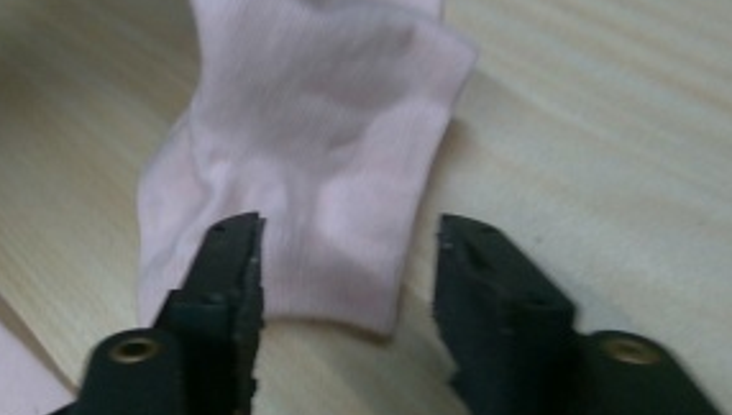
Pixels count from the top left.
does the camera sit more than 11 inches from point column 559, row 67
No

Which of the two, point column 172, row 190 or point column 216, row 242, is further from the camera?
point column 172, row 190

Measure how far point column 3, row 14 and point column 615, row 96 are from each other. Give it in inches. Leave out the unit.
7.4

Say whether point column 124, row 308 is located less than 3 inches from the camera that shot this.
No

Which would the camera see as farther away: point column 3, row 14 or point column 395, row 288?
point column 3, row 14

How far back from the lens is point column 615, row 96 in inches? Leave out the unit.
5.5

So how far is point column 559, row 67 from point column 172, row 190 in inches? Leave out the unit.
4.0

